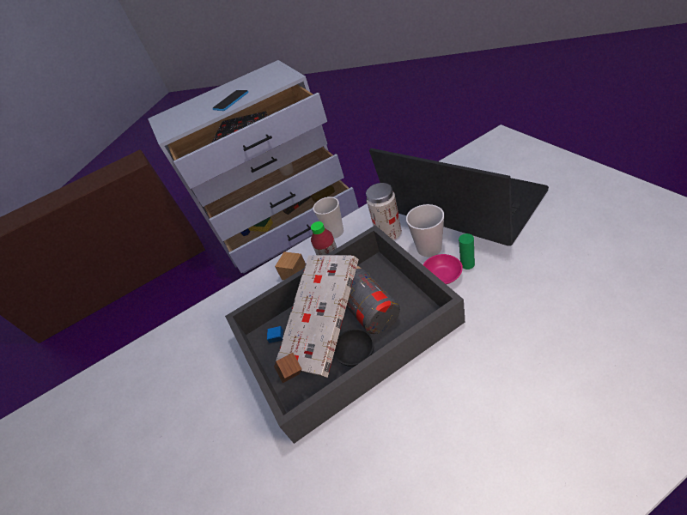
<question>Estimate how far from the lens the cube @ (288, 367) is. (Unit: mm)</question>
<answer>It's roughly 751mm from the lens.</answer>
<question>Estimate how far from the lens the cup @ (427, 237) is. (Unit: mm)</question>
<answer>It's roughly 922mm from the lens.</answer>
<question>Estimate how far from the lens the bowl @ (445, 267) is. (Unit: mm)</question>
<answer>It's roughly 940mm from the lens.</answer>
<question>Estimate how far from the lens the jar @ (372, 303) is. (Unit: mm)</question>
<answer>It's roughly 814mm from the lens.</answer>
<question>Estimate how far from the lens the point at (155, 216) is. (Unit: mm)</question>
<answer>It's roughly 1996mm from the lens.</answer>
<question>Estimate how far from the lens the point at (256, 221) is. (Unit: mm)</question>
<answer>It's roughly 1781mm from the lens.</answer>
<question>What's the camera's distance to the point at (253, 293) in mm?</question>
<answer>1036mm, roughly.</answer>
